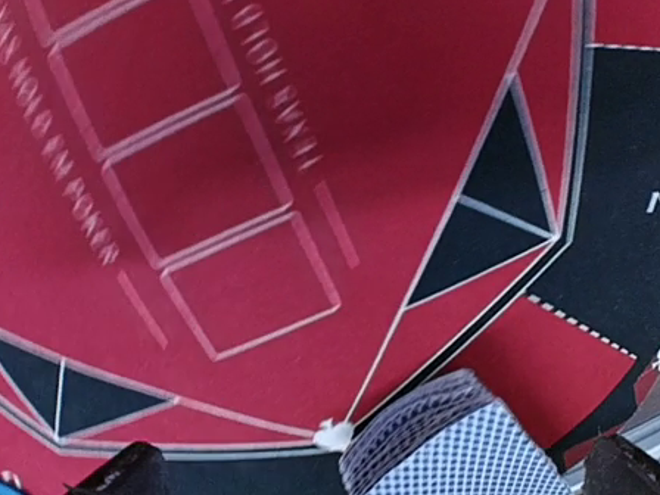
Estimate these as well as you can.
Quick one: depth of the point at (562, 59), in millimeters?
137

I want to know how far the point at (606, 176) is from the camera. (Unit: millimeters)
154

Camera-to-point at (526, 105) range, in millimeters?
142

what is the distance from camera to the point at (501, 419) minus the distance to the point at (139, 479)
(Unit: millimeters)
61

